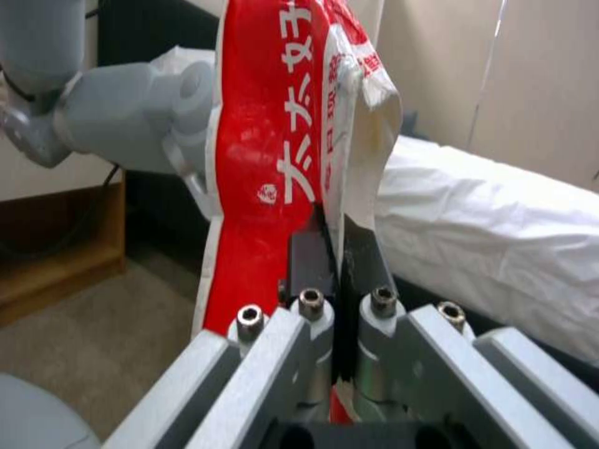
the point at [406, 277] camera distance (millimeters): 729
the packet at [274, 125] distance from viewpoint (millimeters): 155
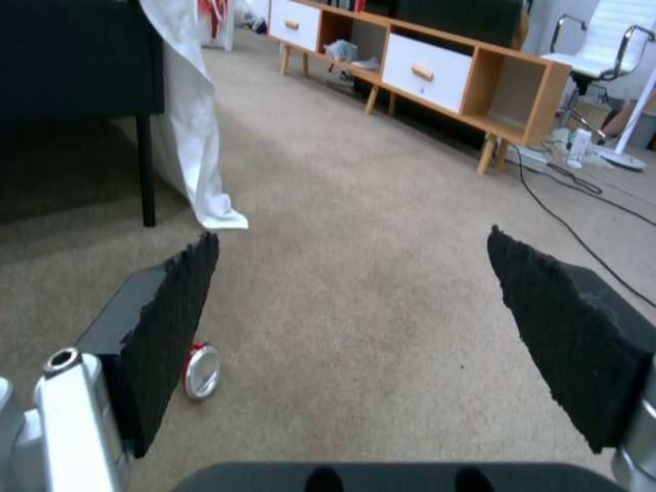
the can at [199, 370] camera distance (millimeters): 434
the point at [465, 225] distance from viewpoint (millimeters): 1029
